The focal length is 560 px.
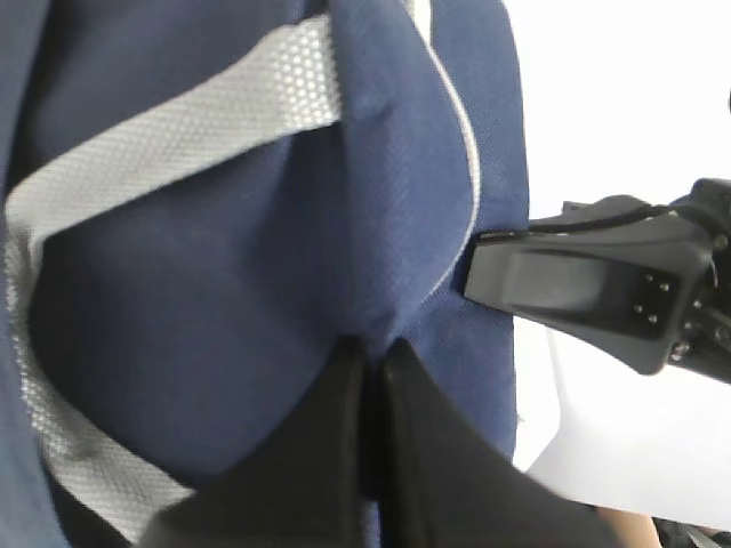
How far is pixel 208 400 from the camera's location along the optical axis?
5.20 inches

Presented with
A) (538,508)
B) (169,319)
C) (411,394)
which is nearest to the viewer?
(538,508)

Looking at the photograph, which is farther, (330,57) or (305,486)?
(330,57)

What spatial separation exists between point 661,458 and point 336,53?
31.84 inches

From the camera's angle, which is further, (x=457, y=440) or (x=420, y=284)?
(x=420, y=284)

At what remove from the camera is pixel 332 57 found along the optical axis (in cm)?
10.1

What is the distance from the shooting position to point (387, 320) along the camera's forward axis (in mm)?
113

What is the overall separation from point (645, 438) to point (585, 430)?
0.247ft

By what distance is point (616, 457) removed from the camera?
0.77m

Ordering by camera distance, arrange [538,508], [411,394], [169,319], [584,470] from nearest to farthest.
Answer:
[538,508] < [411,394] < [169,319] < [584,470]

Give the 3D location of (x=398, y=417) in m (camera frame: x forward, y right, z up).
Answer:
(0.085, 0.005, -0.024)

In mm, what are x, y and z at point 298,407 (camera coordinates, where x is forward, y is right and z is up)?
(87, -10, -23)

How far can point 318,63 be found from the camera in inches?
3.99

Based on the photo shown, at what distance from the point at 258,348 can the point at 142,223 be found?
38 millimetres

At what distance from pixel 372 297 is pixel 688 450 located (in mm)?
774

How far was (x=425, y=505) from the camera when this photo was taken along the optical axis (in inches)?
2.40

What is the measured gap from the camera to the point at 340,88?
10.3 centimetres

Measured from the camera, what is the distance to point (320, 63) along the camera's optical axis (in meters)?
0.10

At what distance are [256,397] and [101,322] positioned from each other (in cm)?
3.9

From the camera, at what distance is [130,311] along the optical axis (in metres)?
0.13

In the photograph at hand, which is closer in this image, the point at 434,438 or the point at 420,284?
the point at 434,438

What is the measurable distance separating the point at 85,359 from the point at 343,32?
93 mm

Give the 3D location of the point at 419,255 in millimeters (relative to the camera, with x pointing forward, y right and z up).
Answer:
(116, 11, 0)
